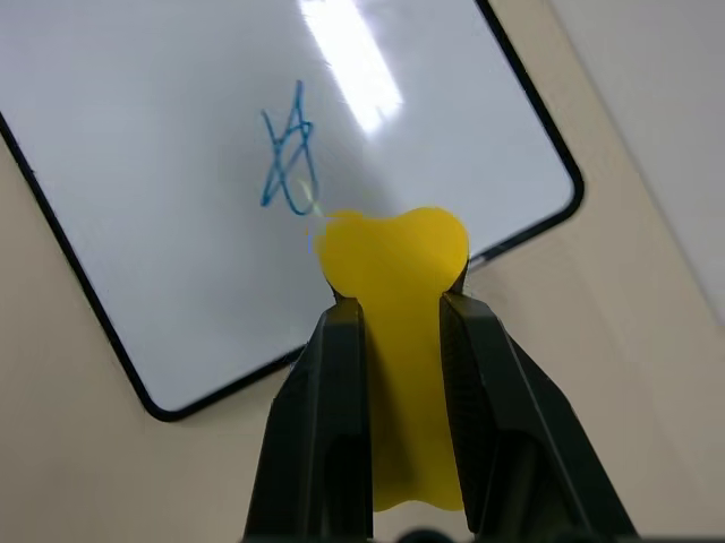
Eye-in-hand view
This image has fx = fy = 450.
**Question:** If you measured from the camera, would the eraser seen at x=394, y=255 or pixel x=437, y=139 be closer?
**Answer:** the eraser seen at x=394, y=255

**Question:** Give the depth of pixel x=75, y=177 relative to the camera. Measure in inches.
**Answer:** around 8.0 in

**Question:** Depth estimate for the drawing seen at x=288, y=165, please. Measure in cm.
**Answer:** around 20.3 cm

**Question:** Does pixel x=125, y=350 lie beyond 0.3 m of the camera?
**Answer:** no

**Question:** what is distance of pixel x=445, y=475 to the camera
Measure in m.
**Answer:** around 0.088 m

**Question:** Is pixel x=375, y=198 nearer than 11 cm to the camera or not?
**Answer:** no

